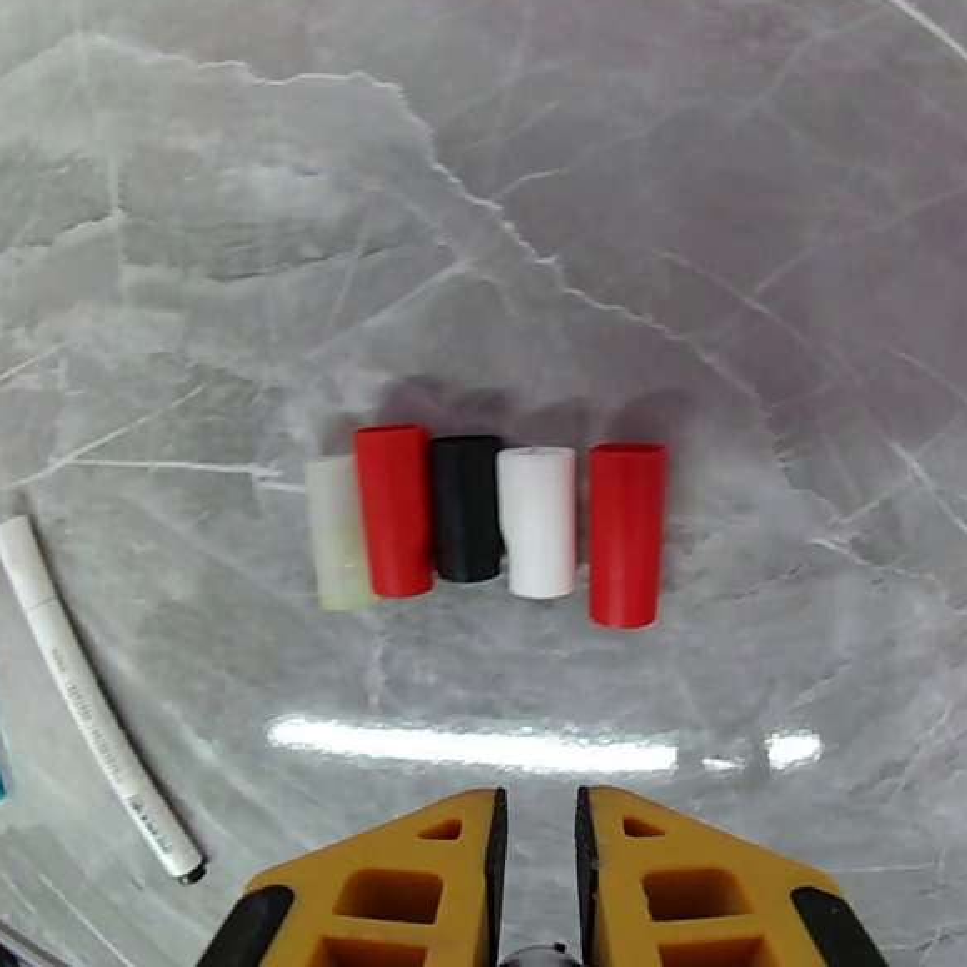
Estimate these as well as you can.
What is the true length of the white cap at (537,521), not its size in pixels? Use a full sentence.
Physically, the white cap at (537,521) is about 0.033 meters in length.
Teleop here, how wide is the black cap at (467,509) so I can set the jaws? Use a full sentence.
From the image, the width of the black cap at (467,509) is estimated at 0.014 meters.
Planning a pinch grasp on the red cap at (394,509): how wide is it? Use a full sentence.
To fit around the red cap at (394,509), the fingers should spread 0.016 meters.
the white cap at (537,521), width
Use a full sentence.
The width across the white cap at (537,521) works out to 0.016 meters.
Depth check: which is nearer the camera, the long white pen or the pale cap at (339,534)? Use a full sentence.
Of the pale cap at (339,534) and the long white pen, the one nearer the lens is the pale cap.
